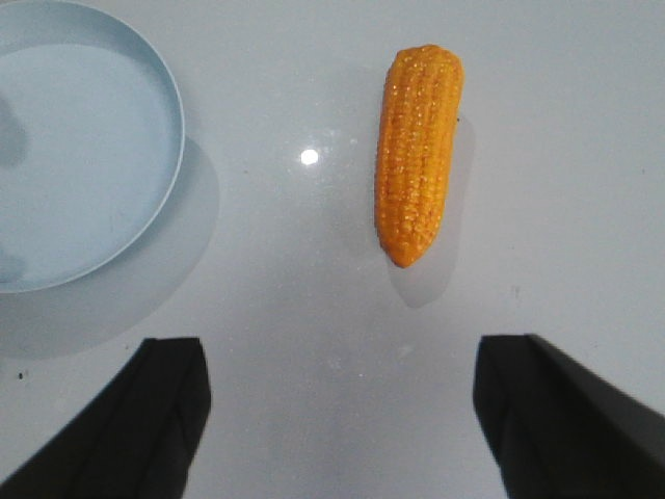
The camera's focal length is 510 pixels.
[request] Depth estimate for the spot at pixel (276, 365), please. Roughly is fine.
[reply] 0.28 m.
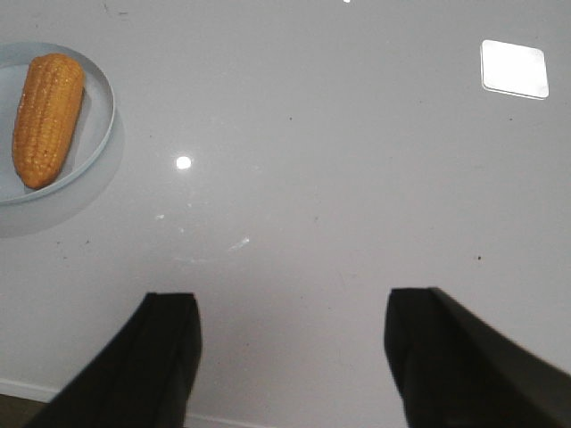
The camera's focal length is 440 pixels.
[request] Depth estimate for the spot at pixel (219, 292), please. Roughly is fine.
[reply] 0.36 m.
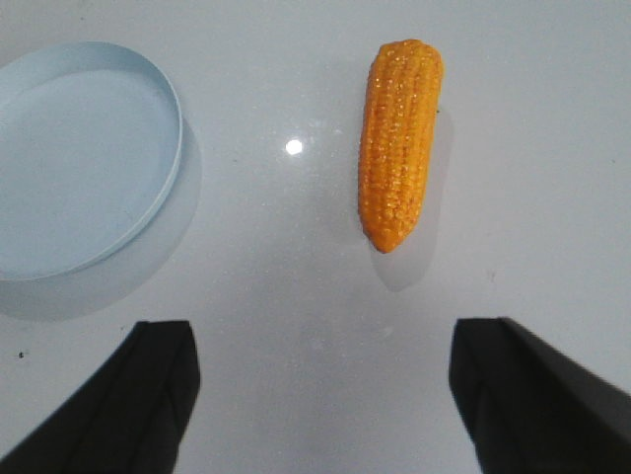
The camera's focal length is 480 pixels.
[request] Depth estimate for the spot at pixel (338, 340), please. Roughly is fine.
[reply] 0.28 m.
